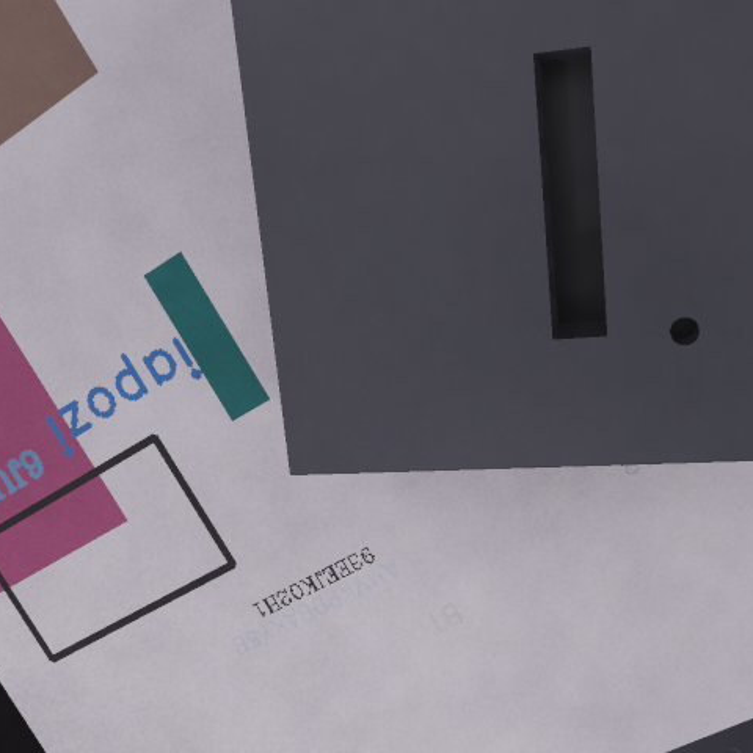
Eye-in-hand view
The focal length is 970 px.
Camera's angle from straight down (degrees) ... 18
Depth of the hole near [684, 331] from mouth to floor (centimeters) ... 0.8
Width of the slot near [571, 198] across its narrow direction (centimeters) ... 1.1
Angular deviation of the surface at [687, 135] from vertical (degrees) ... 90
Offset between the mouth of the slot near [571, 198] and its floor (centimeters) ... 2.1
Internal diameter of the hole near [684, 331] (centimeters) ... 0.6
